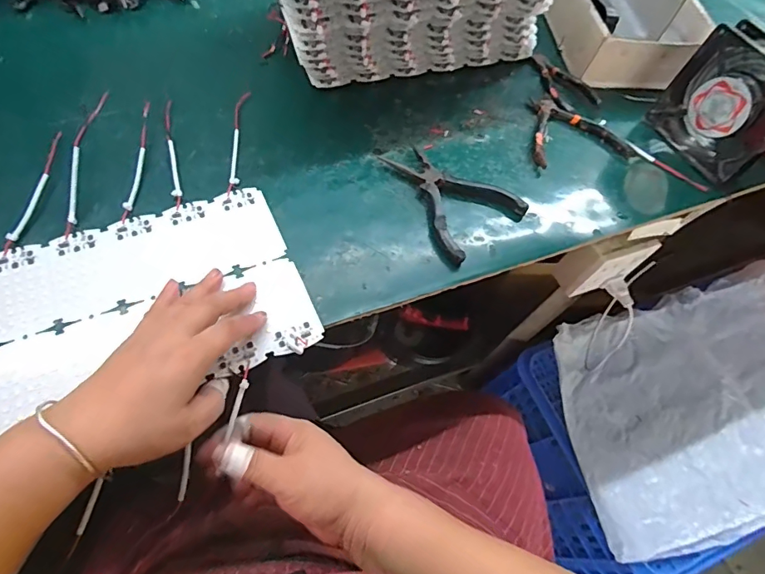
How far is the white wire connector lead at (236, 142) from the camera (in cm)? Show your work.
Edges: (243, 94), (230, 193)
Actual size ≈ 10.7 cm
Apparent size = √((243 − 230)² + (193 − 94)²) = 100 px
Focal length ≈ 460 px
Distance = focal length × actual size / apparent size = 460 × 10.7 / 100 = 49.2 cm
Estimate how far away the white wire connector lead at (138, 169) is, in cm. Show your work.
Edges: (150, 103), (124, 222)
Actual size ≈ 12.3 cm
Apparent size = √((150 − 124)² + (222 − 103)²) = 122 px
Distance = focal length × actual size / apparent size = 460 × 12.3 / 122 = 46.4 cm
